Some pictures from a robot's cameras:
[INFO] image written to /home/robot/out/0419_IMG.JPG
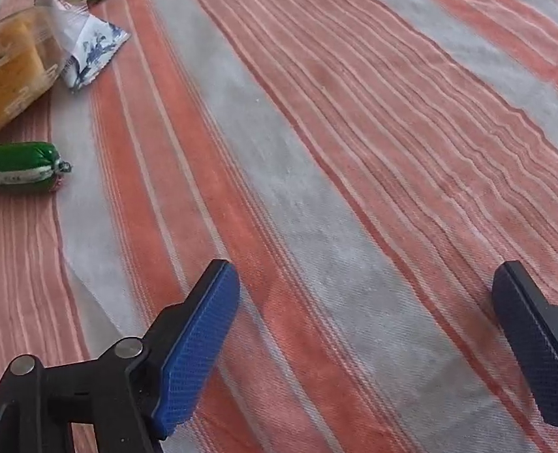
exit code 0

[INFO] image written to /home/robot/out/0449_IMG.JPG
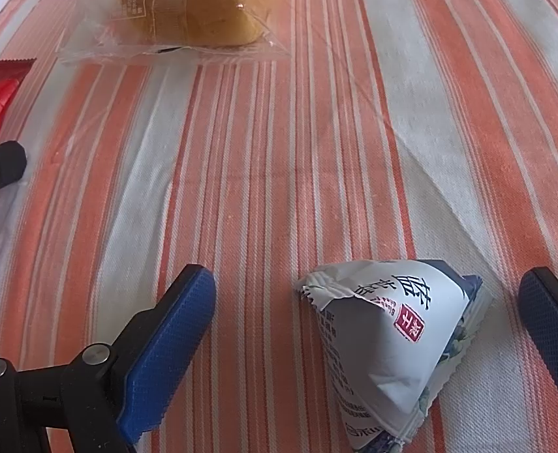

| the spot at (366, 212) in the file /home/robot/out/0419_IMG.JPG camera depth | 13.6 centimetres |
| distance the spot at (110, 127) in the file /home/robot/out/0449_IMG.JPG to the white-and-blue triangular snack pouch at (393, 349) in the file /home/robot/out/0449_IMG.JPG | 15.9 centimetres |
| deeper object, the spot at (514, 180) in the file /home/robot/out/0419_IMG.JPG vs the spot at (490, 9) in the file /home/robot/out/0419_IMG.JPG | the spot at (490, 9) in the file /home/robot/out/0419_IMG.JPG |
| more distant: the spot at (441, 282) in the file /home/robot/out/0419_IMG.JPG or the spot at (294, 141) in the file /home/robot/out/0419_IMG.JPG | the spot at (294, 141) in the file /home/robot/out/0419_IMG.JPG |
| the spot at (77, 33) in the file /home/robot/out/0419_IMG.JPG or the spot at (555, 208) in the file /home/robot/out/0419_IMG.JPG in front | the spot at (555, 208) in the file /home/robot/out/0419_IMG.JPG |
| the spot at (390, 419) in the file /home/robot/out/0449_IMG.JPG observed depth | 8.0 centimetres |
